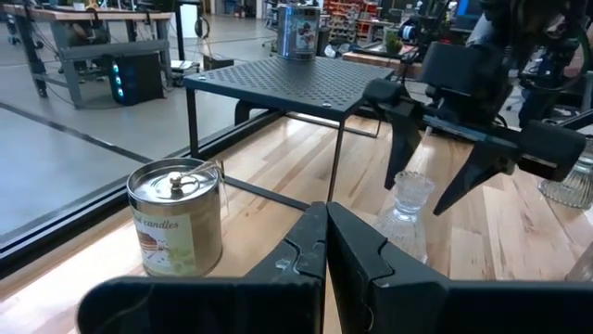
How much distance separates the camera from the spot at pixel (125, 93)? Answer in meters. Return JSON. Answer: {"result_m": 2.997}
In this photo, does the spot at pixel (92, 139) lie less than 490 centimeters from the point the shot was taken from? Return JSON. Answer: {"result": true}
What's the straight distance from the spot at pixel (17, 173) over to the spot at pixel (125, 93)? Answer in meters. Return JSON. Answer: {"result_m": 1.383}
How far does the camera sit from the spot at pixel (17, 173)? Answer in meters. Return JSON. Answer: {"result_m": 1.861}
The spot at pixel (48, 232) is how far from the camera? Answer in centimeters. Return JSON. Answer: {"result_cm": 29.1}
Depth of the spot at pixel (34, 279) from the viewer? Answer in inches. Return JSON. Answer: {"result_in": 10.3}
